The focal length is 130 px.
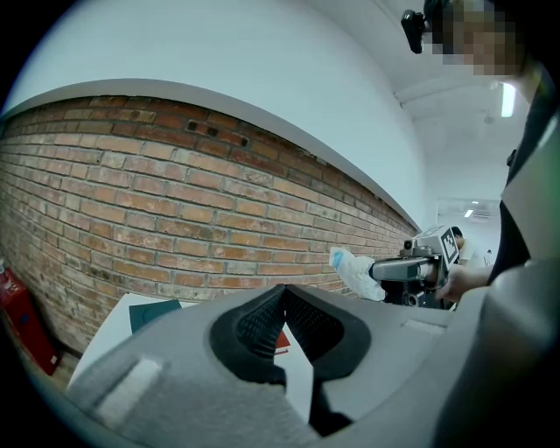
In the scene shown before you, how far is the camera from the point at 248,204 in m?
0.470

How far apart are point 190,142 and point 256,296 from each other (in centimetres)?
51.0

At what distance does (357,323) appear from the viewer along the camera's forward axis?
0.146 ft

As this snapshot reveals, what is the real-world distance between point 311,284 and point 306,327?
65.6cm

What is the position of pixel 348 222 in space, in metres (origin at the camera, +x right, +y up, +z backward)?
(0.405, -0.004, -0.740)

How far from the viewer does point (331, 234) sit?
67.8 cm

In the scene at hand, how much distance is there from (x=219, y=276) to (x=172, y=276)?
0.551 feet

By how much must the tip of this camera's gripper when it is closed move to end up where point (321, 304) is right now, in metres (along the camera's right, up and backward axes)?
(0.015, 0.007, 0.045)

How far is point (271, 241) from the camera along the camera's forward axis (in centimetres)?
52.7

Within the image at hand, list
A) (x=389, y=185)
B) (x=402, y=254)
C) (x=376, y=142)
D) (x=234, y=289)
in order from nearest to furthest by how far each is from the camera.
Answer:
(x=402, y=254), (x=234, y=289), (x=376, y=142), (x=389, y=185)

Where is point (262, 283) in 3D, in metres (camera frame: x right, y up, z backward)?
(-0.076, -0.258, -0.525)

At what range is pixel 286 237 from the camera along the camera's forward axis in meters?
0.555

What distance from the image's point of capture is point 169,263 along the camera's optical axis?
36.0 centimetres

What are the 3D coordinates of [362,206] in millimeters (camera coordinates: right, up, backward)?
(544, 107, -797)

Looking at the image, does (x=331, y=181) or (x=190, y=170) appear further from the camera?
(x=331, y=181)

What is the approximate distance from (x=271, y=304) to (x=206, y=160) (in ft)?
1.554

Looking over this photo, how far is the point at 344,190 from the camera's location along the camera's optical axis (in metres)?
0.696

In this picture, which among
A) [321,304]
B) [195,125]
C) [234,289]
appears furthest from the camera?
[234,289]

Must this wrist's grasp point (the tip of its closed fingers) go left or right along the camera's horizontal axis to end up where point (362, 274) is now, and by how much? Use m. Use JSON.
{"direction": "right", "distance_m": 0.119}

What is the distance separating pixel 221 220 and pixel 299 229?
1.070 feet

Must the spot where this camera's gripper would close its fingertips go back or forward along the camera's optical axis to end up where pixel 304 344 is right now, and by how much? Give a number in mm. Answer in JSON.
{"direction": "back", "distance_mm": 40}

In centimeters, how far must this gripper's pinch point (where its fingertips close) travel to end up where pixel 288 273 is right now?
50.3

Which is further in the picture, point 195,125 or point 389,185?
point 389,185

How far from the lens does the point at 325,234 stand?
657 mm

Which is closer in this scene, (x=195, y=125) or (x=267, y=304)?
(x=267, y=304)

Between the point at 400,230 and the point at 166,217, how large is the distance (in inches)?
78.89

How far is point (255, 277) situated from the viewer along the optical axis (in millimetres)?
509
